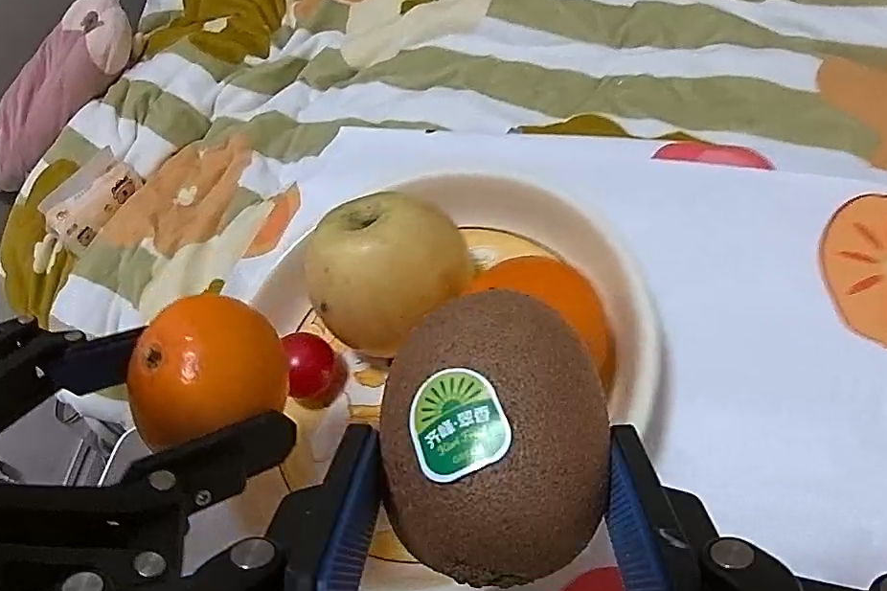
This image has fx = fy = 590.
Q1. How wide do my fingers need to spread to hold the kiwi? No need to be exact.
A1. about 4 cm

